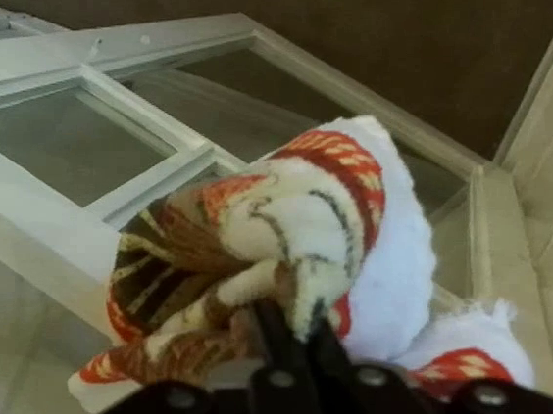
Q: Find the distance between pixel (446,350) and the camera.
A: 17.2 cm.
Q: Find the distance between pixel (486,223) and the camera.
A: 84.3 cm.
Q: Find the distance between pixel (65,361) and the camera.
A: 45.9 cm.
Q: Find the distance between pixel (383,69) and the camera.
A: 121.8 cm.
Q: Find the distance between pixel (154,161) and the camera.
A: 53.1 cm.
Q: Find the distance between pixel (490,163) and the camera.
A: 112.6 cm.
